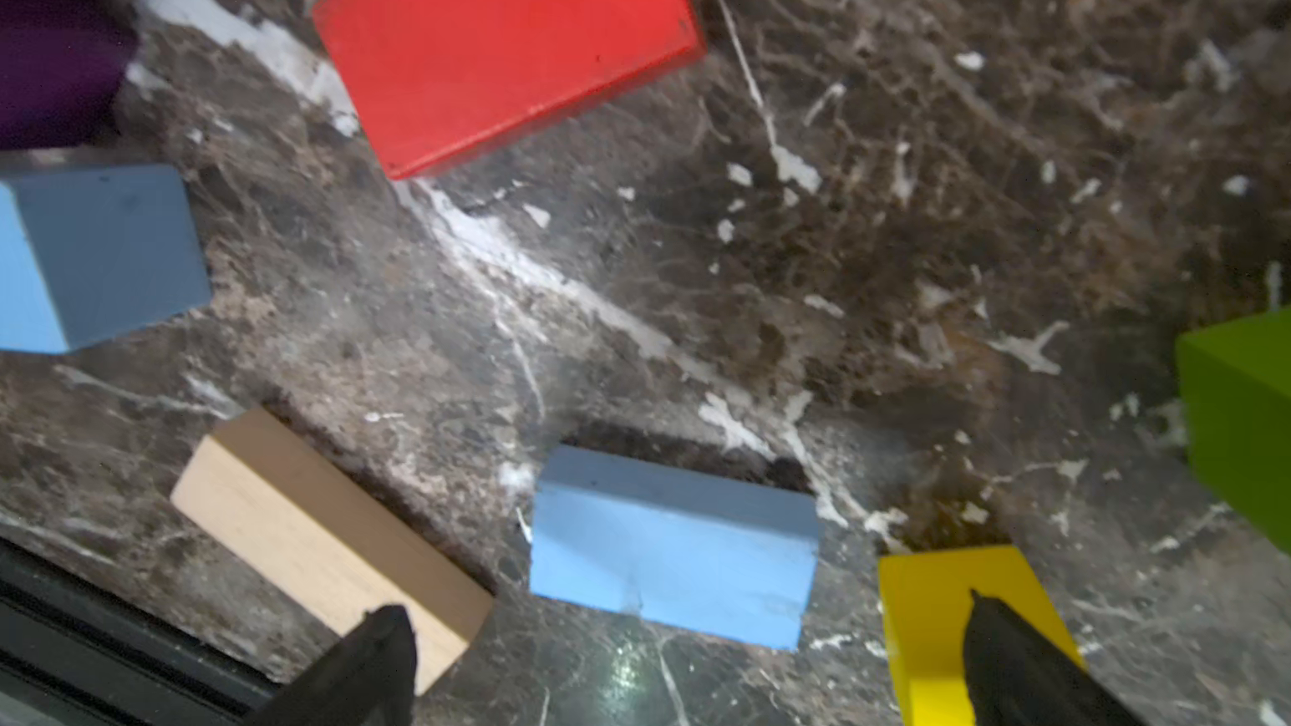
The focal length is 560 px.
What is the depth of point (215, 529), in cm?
13.3
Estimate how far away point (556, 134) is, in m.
0.110
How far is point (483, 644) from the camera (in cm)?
15.4
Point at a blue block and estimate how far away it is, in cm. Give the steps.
Pixel: (677, 547)
Endpoints: (533, 518), (813, 576)
Size in the image = sqrt((813 - 533)^2 + (576 - 518)^2) = 286 px
True size ≈ 6.0 cm
Depth = focal length * true size / size in the image = 560 * 6.0 / 286 = 11.7 cm
